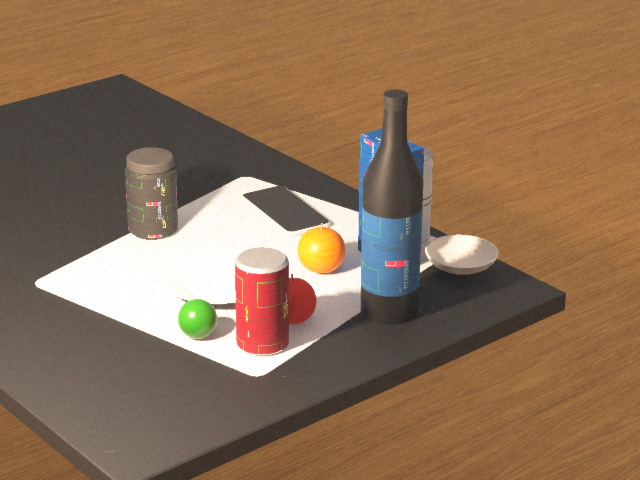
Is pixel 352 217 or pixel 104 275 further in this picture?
pixel 352 217

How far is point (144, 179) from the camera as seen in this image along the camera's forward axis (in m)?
2.19

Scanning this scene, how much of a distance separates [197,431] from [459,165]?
8.211 ft

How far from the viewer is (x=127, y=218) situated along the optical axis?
7.540ft

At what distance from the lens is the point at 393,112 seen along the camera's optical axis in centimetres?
191.7

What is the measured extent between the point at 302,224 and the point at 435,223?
166.0 cm

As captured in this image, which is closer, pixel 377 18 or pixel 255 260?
pixel 255 260

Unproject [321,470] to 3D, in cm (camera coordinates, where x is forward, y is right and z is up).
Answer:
(294.3, 0.3, -43.1)

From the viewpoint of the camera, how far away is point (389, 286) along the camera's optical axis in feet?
6.55

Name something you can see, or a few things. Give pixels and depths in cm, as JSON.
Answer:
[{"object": "can", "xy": [262, 301], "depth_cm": 190.8}, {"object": "ball", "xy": [197, 318], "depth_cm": 195.4}]

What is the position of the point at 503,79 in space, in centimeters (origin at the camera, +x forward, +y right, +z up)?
(479.6, 55.9, 48.9)

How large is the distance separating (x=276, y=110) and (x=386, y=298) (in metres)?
2.60

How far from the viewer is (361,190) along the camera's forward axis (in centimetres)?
216.2

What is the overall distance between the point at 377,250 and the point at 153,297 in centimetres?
31.6

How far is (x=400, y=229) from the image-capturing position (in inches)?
77.26

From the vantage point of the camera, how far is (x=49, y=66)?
191.75 inches

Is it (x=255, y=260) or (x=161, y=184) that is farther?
(x=161, y=184)

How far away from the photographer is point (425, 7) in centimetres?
541.6
